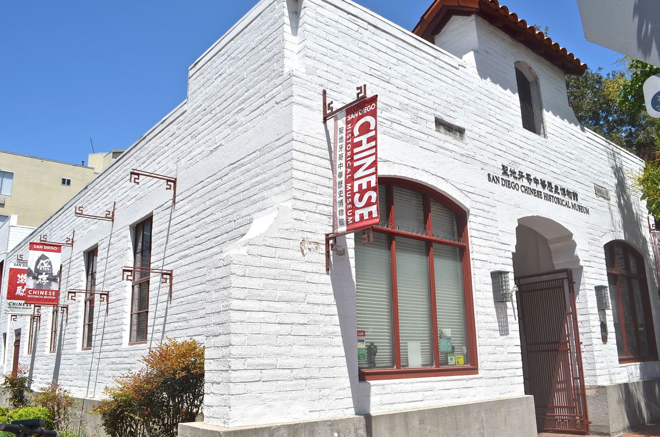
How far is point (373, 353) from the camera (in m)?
7.20
